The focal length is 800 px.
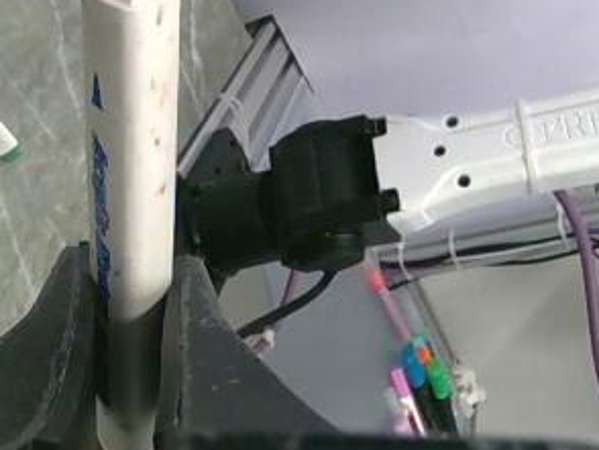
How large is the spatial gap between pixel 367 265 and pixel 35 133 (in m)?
0.46

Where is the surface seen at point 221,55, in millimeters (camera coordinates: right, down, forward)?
(-67, -144, 671)

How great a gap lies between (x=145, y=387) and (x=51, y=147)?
1.301ft

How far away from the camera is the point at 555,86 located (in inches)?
30.09

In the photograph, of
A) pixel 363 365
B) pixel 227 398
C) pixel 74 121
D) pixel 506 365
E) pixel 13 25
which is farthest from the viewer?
pixel 506 365

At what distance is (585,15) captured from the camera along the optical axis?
719 mm

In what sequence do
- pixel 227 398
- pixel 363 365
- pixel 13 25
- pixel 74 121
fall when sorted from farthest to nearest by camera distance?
pixel 363 365
pixel 74 121
pixel 13 25
pixel 227 398

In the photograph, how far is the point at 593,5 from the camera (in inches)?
28.05

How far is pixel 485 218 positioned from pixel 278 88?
0.840 feet

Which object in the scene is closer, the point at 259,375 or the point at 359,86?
the point at 259,375

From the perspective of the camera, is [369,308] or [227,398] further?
[369,308]

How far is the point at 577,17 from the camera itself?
722 millimetres

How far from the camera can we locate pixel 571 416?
1.13m

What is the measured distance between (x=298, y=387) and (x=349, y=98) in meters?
0.31

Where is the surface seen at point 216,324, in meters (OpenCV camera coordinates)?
(-0.011, 0.013, 0.105)

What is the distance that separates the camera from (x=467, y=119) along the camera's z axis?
47.4 centimetres

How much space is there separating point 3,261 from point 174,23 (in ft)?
1.10

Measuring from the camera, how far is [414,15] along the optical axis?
74.6 cm

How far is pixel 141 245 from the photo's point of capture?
0.362ft

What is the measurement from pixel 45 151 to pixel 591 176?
302 millimetres

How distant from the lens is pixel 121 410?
0.08 m

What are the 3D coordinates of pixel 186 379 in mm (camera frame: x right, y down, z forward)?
(-12, 17, 86)
